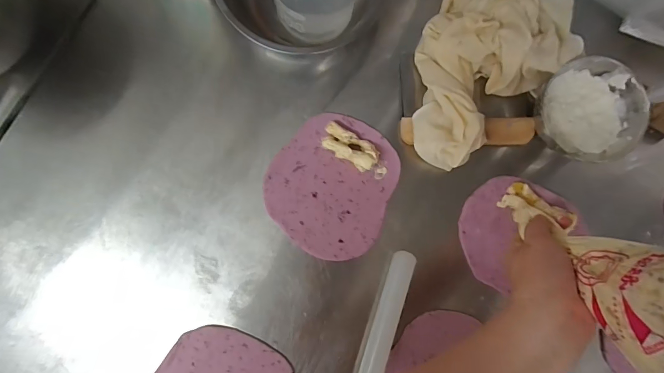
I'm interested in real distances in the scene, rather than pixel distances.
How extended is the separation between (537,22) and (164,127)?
1.411 ft

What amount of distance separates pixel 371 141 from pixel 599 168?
0.921ft

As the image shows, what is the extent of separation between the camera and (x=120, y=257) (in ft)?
1.292

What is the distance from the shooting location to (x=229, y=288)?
39.7 cm

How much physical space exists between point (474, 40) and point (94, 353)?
1.750ft

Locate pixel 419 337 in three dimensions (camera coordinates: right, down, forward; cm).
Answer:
(9.8, 17.0, 39.4)

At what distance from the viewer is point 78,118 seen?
1.320ft

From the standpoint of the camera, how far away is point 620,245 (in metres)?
0.287

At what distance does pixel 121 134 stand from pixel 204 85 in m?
0.110

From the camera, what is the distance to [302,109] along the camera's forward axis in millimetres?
414

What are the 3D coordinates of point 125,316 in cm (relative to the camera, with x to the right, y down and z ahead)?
(-23.2, 14.6, 39.5)

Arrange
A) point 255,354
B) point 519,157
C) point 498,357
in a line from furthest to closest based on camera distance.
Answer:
point 519,157
point 255,354
point 498,357

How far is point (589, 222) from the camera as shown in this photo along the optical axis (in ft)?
1.417

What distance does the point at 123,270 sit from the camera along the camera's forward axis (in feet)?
1.296

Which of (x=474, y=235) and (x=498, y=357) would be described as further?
(x=474, y=235)

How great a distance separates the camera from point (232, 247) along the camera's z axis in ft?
1.315

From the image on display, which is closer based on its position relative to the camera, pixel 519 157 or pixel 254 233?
pixel 254 233

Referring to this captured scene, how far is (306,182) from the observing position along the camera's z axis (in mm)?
404

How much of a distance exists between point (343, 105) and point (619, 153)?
0.303 meters

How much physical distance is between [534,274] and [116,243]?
1.380 ft

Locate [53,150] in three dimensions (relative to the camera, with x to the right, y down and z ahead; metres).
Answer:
(-0.312, -0.040, 0.393)

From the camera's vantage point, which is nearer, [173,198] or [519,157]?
[173,198]

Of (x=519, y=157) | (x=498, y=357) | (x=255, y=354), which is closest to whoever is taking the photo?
(x=498, y=357)
